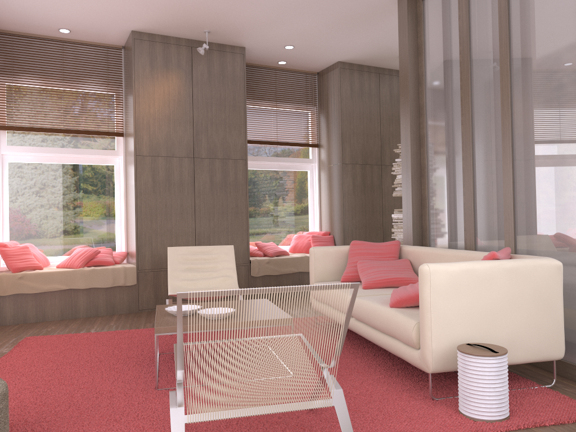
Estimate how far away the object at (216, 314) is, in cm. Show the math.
Edge pixels: (197, 312), (235, 311)
True size ≈ 24.3 cm
Size in the image = sqrt((235 - 197)^2 + (312 - 311)^2) = 38 px
Focal length ≈ 500 px
Distance from the camera = focal length * true size / size in the image = 500 * 24.3 / 38 = 319.7 cm
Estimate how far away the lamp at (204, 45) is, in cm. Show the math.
Edge pixels: (210, 31), (200, 54)
True size ≈ 29.1 cm
Size in the image = sqrt((210 - 200)^2 + (54 - 31)^2) = 25 px
Distance from the camera = focal length * true size / size in the image = 500 * 29.1 / 25 = 582.0 cm
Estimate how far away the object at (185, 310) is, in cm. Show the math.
Edge pixels: (165, 308), (201, 308)
True size ≈ 24.2 cm
Size in the image = 201 - 165 = 36 px
Distance from the camera = focal length * true size / size in the image = 500 * 24.2 / 36 = 336.1 cm
